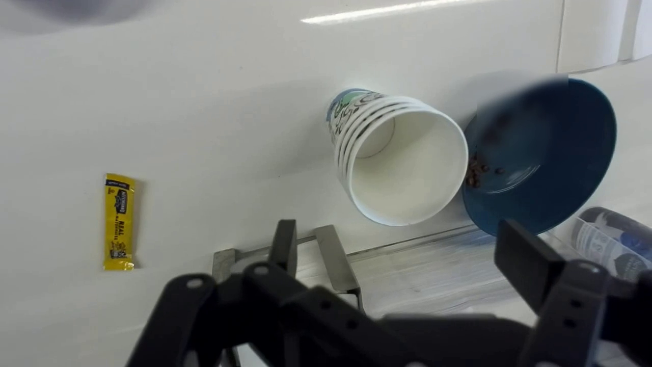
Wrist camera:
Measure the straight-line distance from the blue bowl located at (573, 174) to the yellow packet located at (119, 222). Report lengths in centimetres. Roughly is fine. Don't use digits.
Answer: forty-nine centimetres
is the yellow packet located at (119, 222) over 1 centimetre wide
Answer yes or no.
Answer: yes
